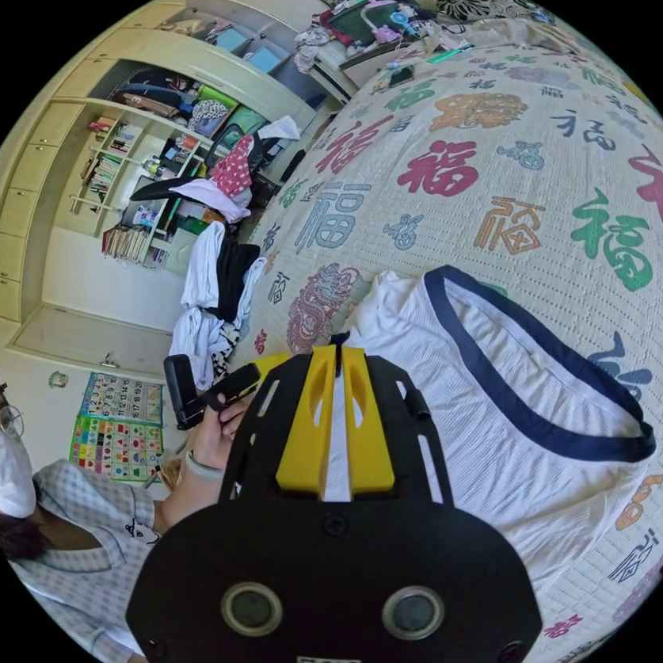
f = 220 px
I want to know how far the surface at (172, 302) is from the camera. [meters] 2.242
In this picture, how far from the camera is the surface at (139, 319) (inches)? 79.2
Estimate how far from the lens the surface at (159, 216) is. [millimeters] 1384
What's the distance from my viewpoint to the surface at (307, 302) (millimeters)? 353
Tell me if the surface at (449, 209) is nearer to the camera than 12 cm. No
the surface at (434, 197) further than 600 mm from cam No
